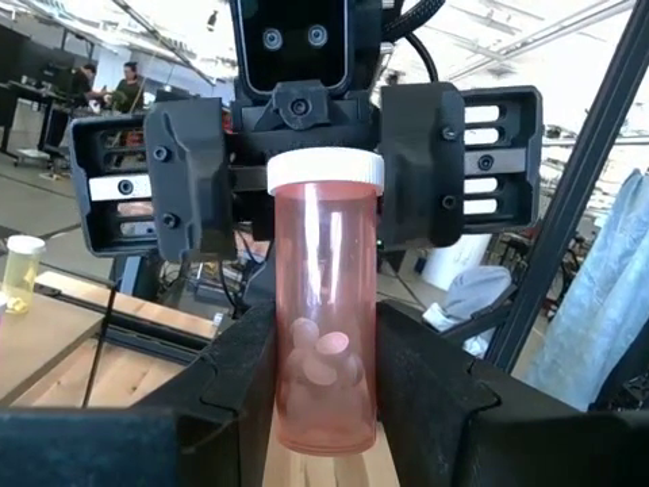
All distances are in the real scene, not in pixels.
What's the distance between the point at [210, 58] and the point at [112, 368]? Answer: 541cm
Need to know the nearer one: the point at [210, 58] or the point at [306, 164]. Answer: the point at [306, 164]
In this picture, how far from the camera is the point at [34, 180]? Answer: 436cm
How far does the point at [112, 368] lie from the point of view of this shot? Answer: 56cm
